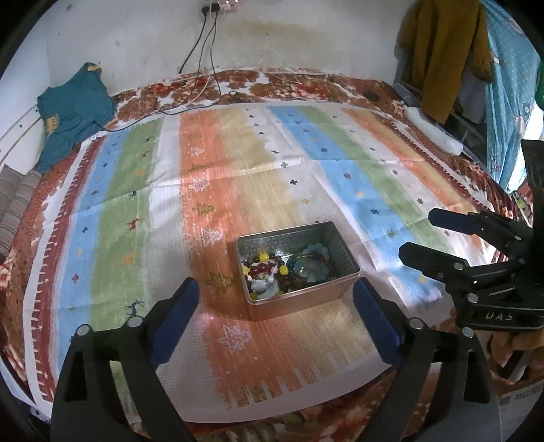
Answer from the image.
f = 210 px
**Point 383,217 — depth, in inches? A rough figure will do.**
16 in

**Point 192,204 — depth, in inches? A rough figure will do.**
14 in

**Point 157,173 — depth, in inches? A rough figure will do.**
16 in

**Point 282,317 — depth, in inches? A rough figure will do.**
10 in

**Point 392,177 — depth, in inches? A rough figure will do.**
20 in

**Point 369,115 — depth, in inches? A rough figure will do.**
32 in

